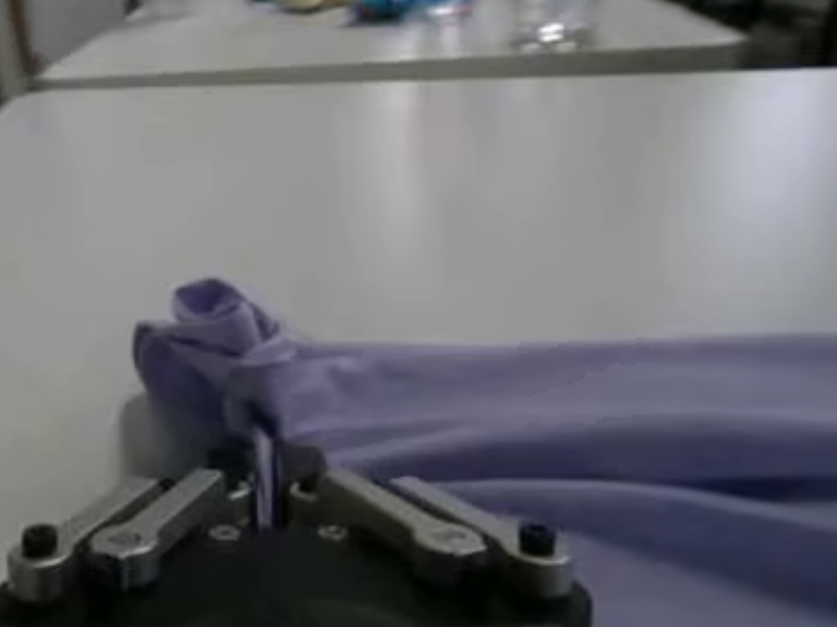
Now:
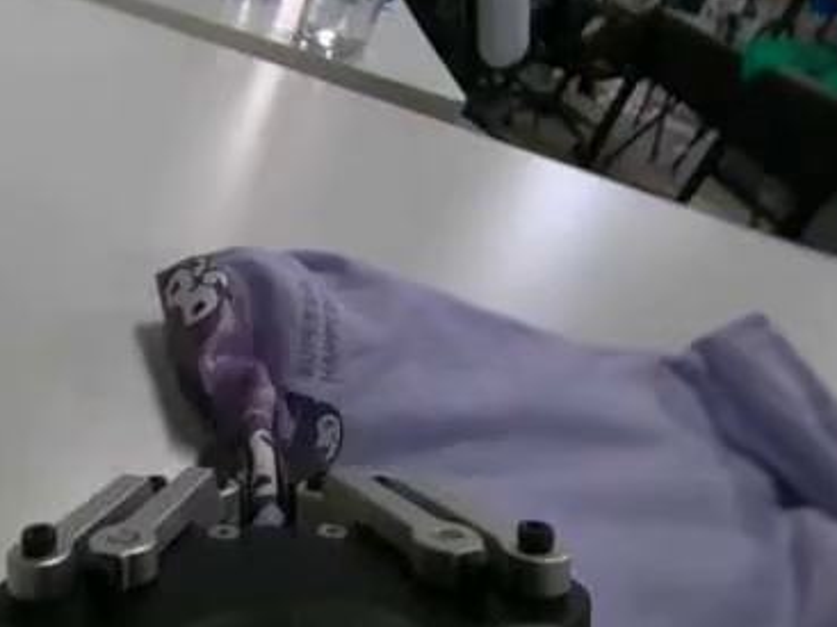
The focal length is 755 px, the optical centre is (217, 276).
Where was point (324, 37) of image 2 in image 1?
[550, 32]
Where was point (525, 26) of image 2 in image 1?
out of view
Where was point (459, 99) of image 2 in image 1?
[723, 42]
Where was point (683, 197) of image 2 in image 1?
out of view
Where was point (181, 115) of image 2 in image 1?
[472, 161]
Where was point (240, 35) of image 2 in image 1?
[465, 62]
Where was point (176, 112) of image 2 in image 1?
[467, 161]
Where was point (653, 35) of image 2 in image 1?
out of view
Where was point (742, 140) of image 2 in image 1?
out of view
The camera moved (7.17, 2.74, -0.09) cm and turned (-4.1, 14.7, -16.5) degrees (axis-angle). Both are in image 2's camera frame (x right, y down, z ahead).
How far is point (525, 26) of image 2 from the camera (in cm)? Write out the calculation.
Match in image 1: out of view, so can't triangulate
Estimated depth: about 213.7 cm
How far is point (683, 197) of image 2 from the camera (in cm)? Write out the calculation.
Match in image 1: out of view, so can't triangulate
Estimated depth: about 316.6 cm
